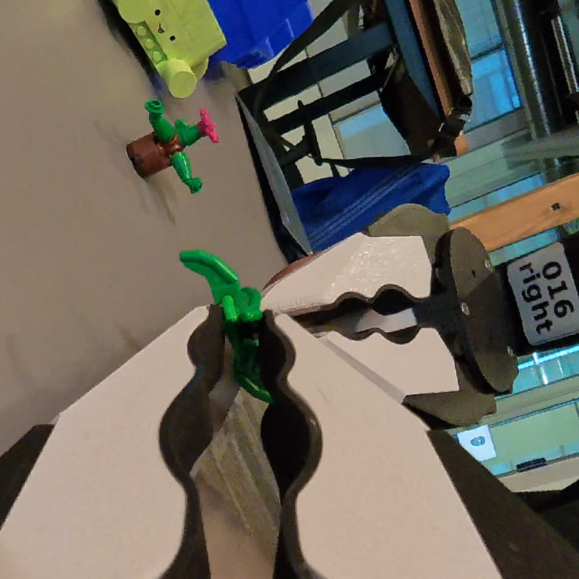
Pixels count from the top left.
Q: distance between point (59, 295) and point (342, 520), in cm?
Around 11.2 cm.
I need to know which of point (114, 392) and point (59, 295) is farther from the camera.
Point (59, 295).
Is point (342, 520) farther from the camera than point (368, 295), or is it the other way around?
Point (368, 295).
How far off is point (231, 308) from whoever took this picture, in cm?
Around 14.1 cm.
What's the distance between point (114, 392) and point (231, 308), in cm?
Around 4.7 cm.
Camera-to-point (349, 18) range, in cm?
Around 239.2 cm.
Depth reading at point (200, 407), in cm?
Around 9.9 cm.
How far is point (349, 18) away from point (200, 407), in cm?
Around 251.1 cm.
